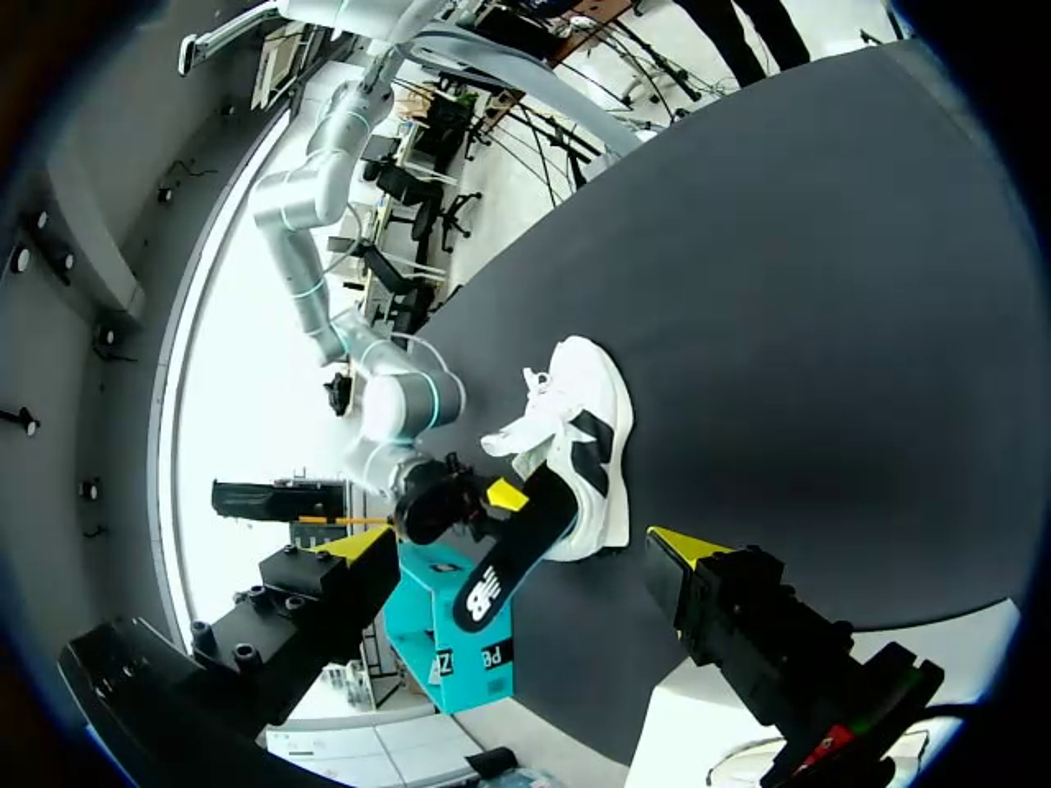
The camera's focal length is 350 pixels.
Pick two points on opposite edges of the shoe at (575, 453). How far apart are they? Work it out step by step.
Actual size ~ 25.8 cm
Opposite edges: (528, 369), (626, 544)
Size in the image = sqrt((626 - 528)**2 + (544 - 369)**2) = 201 px
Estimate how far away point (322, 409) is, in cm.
289.2
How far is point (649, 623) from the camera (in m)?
0.348
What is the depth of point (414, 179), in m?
2.551
